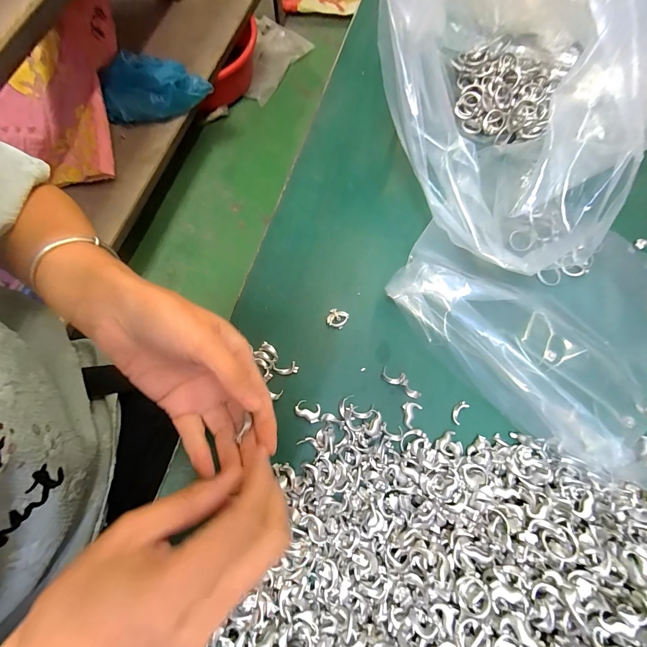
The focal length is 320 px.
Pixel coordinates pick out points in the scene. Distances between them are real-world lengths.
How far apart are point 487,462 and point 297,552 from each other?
0.152 metres

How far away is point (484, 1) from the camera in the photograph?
1.045ft

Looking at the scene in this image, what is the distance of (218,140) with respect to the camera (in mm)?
1188

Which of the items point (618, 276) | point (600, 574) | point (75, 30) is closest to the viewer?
point (600, 574)

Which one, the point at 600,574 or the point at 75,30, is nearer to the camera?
the point at 600,574

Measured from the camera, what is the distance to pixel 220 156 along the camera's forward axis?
1196mm

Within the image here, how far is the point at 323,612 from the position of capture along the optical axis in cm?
21.7

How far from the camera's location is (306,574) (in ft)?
0.722

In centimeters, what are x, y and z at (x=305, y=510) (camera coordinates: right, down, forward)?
(-1.3, 13.3, 22.7)

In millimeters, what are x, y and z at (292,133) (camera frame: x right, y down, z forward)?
(-115, -706, 1179)

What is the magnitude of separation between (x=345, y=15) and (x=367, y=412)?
5.267 feet

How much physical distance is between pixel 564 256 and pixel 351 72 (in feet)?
0.925

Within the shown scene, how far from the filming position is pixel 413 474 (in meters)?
0.232

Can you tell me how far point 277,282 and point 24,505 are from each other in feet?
0.753

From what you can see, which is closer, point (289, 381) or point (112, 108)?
point (289, 381)

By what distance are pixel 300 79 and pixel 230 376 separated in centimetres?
140.4

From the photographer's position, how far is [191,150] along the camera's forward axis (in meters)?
1.196

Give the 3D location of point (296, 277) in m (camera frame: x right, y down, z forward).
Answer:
(-0.024, -0.041, 0.282)

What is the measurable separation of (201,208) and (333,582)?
1.147m

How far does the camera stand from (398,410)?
0.255 m

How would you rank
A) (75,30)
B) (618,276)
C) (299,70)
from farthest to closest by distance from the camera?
(299,70) → (75,30) → (618,276)

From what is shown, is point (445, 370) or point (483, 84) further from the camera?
point (483, 84)

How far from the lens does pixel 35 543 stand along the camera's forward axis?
9.04 inches
